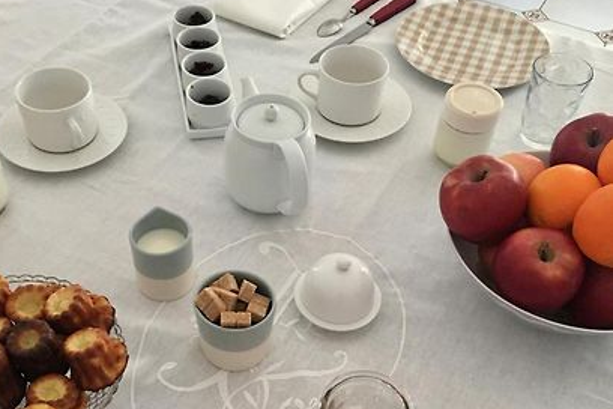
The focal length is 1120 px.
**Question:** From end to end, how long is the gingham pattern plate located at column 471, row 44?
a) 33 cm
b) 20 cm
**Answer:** b

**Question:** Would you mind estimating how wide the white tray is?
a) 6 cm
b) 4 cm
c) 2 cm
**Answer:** a

